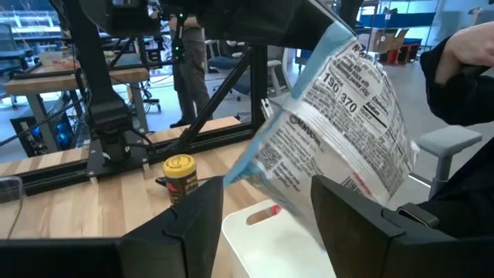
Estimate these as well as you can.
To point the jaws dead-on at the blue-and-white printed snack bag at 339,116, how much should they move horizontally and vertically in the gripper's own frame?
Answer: 4.0 cm to the right, 2.1 cm up
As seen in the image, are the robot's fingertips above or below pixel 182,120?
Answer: below
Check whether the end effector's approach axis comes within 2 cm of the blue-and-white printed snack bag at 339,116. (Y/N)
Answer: N
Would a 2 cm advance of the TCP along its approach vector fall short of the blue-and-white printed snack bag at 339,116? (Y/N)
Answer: Y
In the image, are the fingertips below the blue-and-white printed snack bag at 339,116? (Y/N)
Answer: Y
